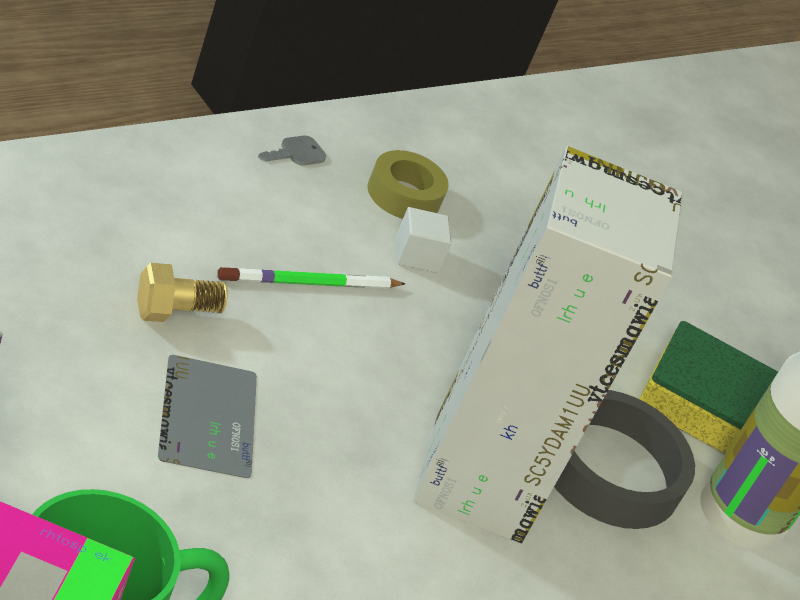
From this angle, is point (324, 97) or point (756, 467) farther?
point (324, 97)

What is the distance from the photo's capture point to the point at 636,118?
1.406 meters

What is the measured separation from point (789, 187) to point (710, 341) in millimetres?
285

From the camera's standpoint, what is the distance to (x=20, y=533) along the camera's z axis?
2.128 ft

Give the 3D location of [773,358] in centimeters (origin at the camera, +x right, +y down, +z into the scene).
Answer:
(26.3, 4.1, 122.7)

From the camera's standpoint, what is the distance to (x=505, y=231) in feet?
4.057

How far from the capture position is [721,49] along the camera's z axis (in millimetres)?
3574

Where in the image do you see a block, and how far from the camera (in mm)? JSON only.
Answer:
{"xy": [423, 240], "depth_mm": 1156}

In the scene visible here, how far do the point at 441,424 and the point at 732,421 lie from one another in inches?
8.27

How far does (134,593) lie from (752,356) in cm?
53.7

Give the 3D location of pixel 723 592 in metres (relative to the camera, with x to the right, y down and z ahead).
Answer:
(0.193, 0.174, 1.040)

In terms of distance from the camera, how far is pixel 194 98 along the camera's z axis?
9.420 feet

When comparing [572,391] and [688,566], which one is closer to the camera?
[572,391]

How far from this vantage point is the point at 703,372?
44.86 inches

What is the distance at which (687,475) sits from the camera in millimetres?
1070

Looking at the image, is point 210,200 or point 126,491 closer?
point 126,491

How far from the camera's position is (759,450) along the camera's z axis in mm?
1037

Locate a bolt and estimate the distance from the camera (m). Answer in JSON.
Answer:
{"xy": [176, 294], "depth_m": 1.046}

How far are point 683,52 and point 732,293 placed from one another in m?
2.322
